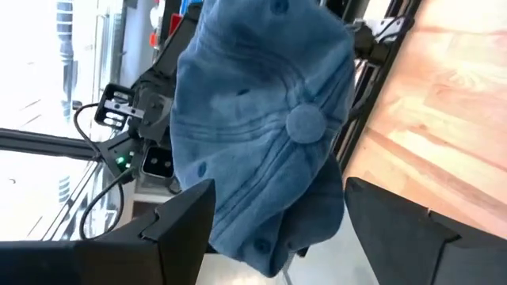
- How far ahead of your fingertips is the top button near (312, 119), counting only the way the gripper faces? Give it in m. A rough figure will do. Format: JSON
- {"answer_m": 0.03}
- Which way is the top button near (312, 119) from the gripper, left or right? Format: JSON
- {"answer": "right"}
